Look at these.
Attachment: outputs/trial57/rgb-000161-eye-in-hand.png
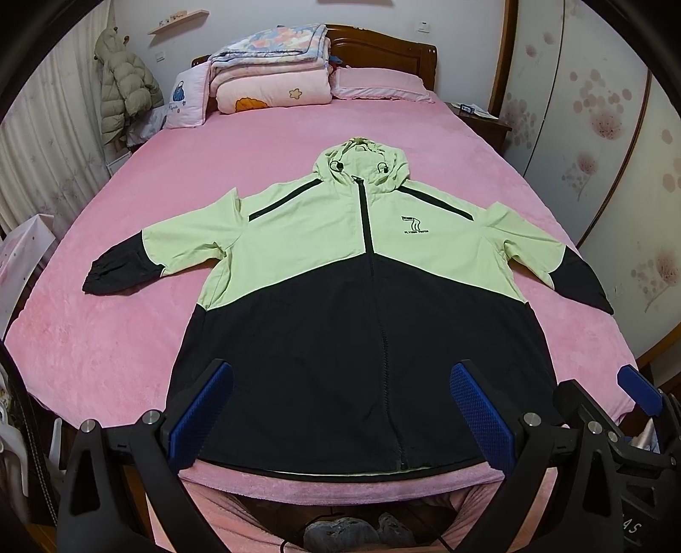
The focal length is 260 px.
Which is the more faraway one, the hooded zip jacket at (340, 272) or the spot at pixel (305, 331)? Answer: hooded zip jacket at (340, 272)
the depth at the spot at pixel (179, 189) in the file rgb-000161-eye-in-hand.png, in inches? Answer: 24.9
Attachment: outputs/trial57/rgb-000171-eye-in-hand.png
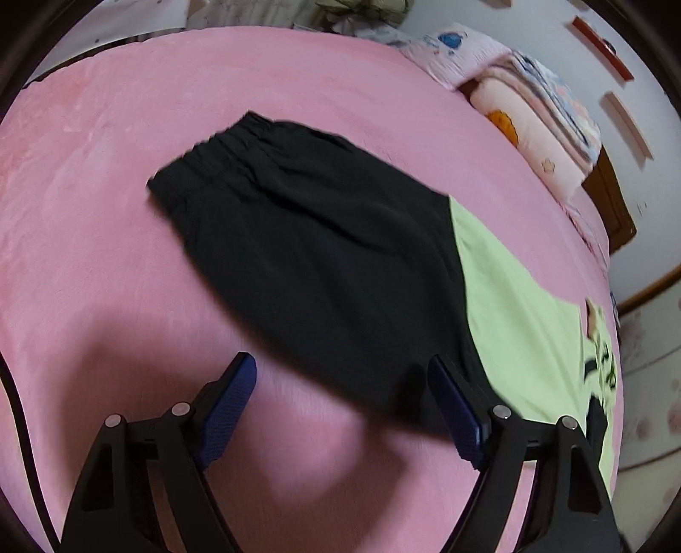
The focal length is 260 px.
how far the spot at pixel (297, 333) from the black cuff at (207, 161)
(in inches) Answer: 4.4
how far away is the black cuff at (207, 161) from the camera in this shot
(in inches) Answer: 4.9
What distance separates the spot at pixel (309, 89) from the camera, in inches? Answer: 9.3
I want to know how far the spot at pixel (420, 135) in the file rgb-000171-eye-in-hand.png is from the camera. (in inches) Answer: 11.8
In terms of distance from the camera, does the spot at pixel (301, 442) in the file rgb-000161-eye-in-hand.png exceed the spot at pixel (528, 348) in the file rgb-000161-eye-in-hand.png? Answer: no
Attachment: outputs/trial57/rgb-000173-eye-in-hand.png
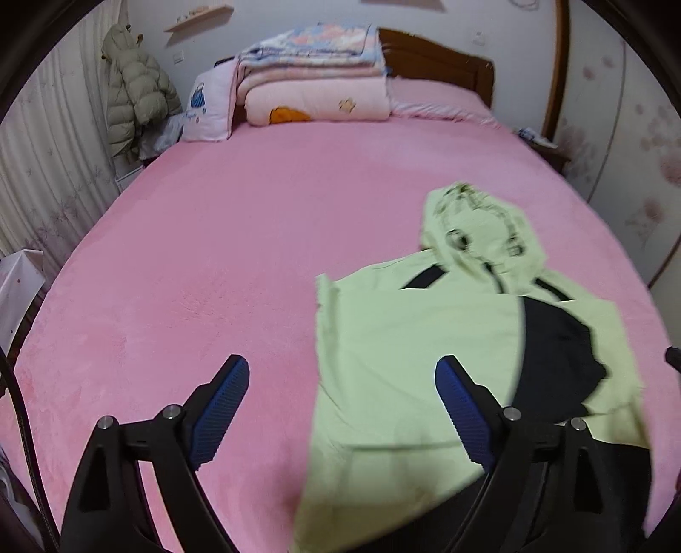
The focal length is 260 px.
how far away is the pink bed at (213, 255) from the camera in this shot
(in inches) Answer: 15.7
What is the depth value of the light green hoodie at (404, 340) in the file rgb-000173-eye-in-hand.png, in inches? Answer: 10.8
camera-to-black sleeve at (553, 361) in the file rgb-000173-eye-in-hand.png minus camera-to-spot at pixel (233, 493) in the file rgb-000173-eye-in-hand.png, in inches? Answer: 2.8
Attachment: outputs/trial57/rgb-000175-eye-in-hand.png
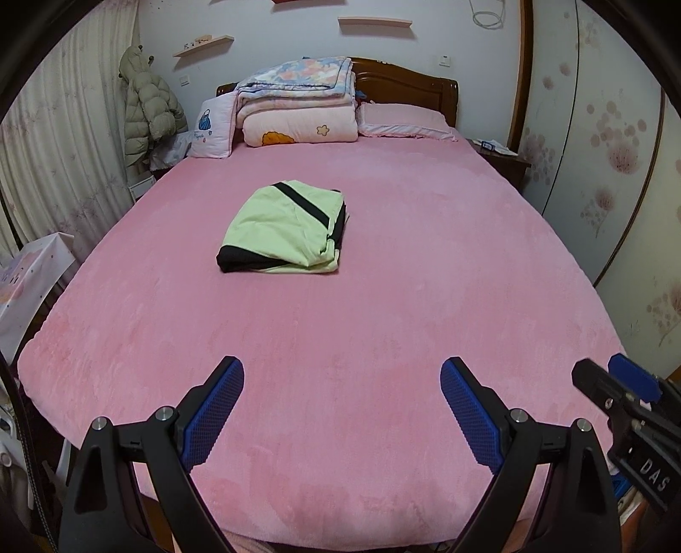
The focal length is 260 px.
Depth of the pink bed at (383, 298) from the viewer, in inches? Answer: 19.5
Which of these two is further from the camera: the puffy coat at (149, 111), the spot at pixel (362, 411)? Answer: puffy coat at (149, 111)
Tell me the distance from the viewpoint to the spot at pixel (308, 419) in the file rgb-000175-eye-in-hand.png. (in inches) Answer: 13.1
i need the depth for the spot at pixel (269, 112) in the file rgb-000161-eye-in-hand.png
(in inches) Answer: 41.3
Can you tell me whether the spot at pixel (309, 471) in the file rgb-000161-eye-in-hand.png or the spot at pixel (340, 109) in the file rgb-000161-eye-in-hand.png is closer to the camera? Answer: spot at pixel (309, 471) in the file rgb-000161-eye-in-hand.png
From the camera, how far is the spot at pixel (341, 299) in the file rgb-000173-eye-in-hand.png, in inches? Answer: 12.8
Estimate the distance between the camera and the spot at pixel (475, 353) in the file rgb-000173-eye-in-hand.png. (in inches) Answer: 10.3
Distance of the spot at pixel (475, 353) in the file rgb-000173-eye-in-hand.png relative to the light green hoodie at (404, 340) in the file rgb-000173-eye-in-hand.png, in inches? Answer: 3.4
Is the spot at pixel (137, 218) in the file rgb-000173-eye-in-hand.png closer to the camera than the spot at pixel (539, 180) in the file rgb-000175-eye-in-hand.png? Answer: yes
